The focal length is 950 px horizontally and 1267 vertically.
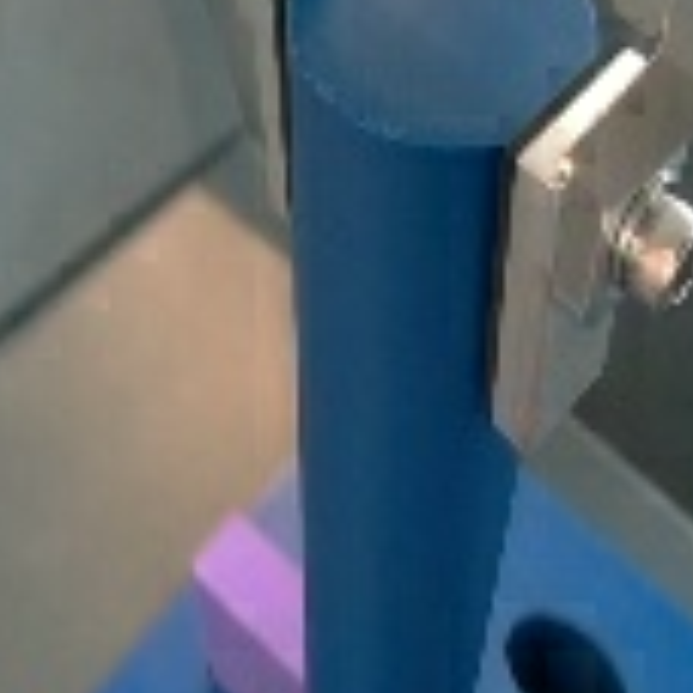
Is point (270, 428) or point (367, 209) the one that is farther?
point (270, 428)

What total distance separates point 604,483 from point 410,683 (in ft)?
0.844

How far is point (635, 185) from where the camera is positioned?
0.360ft

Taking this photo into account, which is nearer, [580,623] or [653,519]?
[580,623]

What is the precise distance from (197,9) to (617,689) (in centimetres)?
35.0

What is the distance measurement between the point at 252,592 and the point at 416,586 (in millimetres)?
121

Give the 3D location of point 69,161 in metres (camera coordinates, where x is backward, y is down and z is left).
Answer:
(-0.482, -0.068, 0.137)

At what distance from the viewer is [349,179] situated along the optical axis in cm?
12.2

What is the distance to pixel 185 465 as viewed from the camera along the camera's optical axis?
16.62 inches

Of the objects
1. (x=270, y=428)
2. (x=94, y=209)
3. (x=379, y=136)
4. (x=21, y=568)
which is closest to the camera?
(x=379, y=136)

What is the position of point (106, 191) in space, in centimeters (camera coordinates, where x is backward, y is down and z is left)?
(-49.1, -5.8, 12.1)

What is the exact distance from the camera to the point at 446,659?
0.596 ft

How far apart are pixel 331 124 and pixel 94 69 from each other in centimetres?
40.2

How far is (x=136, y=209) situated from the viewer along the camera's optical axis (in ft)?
1.637

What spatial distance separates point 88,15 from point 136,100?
38 millimetres

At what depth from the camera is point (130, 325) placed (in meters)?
0.464

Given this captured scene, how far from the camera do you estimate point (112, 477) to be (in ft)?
1.374

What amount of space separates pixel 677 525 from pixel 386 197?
0.328 meters

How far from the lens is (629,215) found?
0.109 m

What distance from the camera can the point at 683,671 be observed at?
319 millimetres

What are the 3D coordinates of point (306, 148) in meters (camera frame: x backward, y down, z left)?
(-0.126, -0.019, 0.005)

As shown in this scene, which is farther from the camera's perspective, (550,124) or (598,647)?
(598,647)

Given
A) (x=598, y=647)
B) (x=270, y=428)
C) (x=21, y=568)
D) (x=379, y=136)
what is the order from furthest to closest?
1. (x=270, y=428)
2. (x=21, y=568)
3. (x=598, y=647)
4. (x=379, y=136)
